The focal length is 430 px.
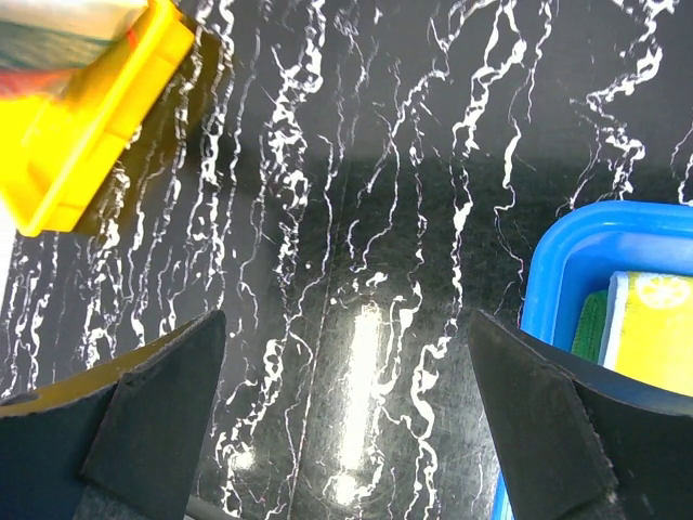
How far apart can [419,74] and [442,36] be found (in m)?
0.04

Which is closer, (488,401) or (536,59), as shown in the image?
(488,401)

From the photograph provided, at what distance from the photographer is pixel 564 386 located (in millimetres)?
84

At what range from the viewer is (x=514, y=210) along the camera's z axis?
38.0cm

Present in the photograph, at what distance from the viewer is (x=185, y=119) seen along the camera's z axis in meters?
0.56

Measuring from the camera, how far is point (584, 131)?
0.36 m

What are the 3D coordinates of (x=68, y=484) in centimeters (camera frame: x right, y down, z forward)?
(-4.5, 3.5, 6.7)

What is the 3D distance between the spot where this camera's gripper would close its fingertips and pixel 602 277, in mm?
259

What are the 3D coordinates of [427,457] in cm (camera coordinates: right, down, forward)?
(7.1, 17.8, 39.0)

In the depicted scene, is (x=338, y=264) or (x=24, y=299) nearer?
(x=338, y=264)

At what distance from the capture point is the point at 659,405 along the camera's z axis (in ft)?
0.22

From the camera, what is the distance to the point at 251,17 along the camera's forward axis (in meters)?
0.53

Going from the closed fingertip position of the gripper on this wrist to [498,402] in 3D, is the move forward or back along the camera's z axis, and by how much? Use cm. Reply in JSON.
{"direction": "back", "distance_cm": 2.9}

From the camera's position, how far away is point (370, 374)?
0.42 metres

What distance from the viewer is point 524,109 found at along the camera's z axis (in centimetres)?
38.5

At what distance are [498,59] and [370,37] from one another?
14.2 cm

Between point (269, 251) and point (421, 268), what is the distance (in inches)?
7.02

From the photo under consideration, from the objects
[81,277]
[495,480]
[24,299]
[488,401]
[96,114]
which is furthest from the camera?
[24,299]

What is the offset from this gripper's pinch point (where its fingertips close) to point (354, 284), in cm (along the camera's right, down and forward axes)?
(0.6, 0.1, 28.8)

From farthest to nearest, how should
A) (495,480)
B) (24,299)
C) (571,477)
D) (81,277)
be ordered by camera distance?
(24,299), (81,277), (495,480), (571,477)

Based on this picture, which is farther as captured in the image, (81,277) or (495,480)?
(81,277)

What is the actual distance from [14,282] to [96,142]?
30.7 cm

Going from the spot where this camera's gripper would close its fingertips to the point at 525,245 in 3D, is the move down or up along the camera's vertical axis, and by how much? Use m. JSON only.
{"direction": "up", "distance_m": 0.036}

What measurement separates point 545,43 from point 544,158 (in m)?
0.11

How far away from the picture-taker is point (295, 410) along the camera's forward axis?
45.1 cm

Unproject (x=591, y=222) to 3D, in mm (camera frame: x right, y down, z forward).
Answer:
(141, -25, 246)

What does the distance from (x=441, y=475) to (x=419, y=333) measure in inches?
5.08
